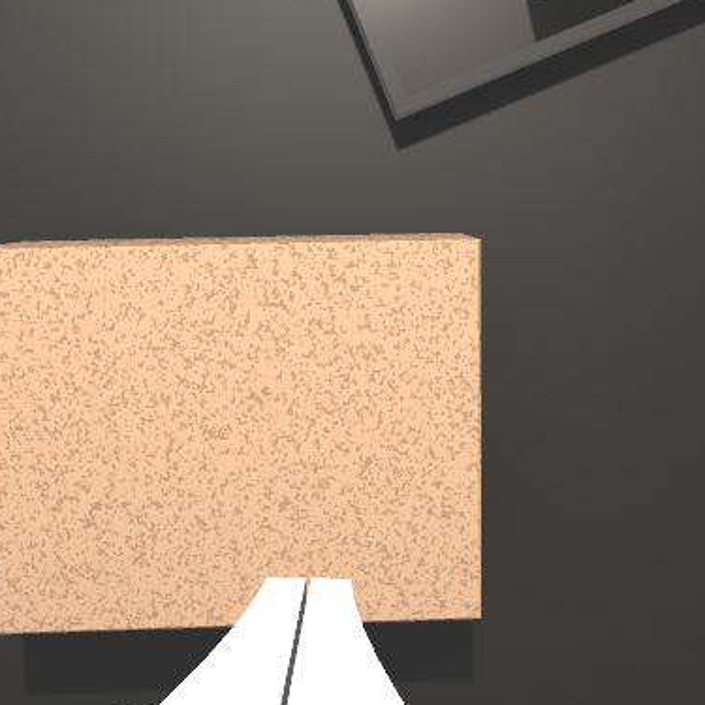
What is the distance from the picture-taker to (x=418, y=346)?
258mm

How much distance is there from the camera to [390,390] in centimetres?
26.0

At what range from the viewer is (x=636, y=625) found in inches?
12.88

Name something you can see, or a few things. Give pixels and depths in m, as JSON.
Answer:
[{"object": "box", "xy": [226, 425], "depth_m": 0.261}]

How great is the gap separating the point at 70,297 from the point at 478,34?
0.145 meters

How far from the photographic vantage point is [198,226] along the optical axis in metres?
0.306

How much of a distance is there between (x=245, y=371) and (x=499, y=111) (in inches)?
4.62

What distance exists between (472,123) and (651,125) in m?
0.057

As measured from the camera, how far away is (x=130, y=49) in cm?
29.7

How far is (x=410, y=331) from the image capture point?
0.258 m

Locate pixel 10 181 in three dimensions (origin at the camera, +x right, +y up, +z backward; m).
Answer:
(-0.107, 0.053, -0.303)

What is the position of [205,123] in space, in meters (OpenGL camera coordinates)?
(-0.046, 0.071, -0.301)

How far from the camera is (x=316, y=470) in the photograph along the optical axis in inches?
10.37

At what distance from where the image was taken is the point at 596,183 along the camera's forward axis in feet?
0.997
